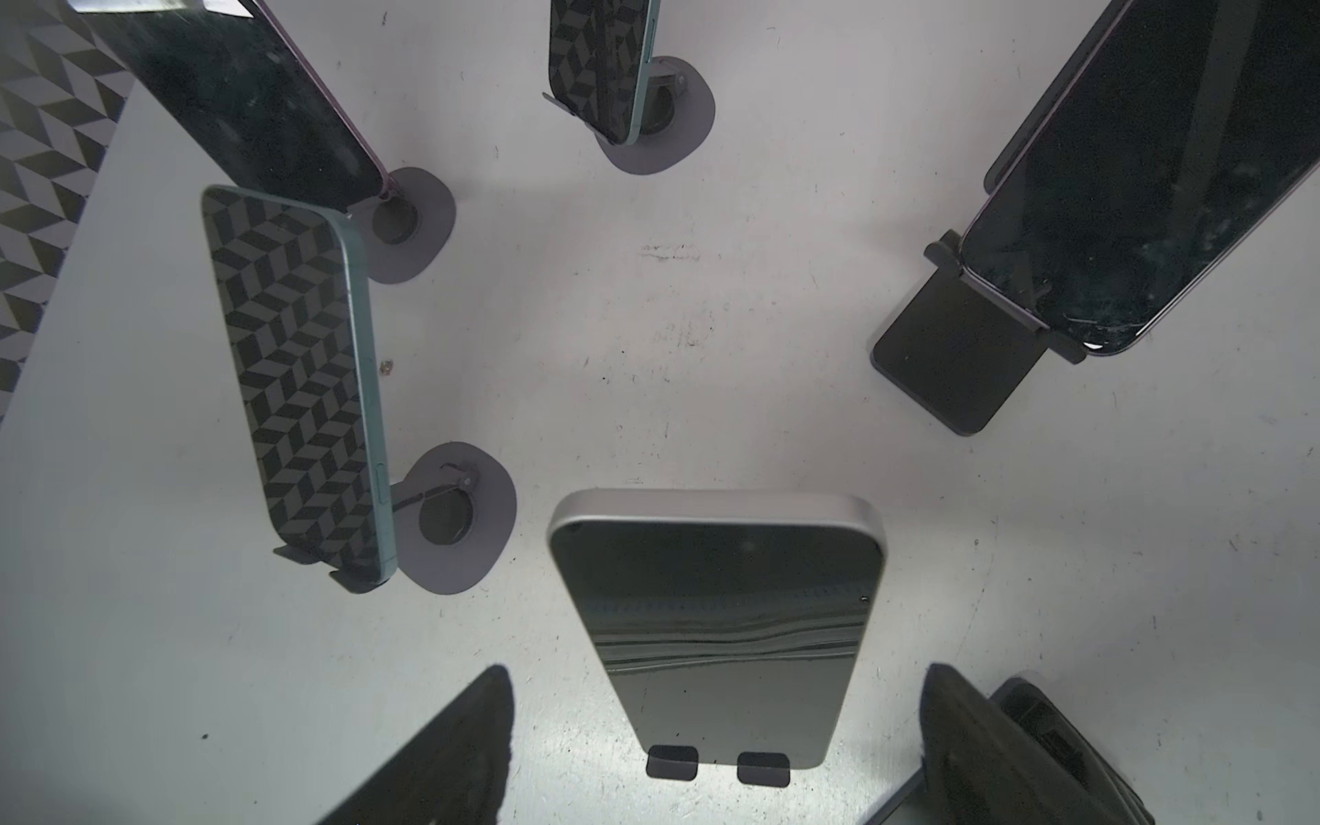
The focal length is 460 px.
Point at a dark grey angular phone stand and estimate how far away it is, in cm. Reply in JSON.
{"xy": [680, 98], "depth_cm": 32.8}
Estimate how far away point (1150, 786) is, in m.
0.21
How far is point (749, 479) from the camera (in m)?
0.27
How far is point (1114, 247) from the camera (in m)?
0.17
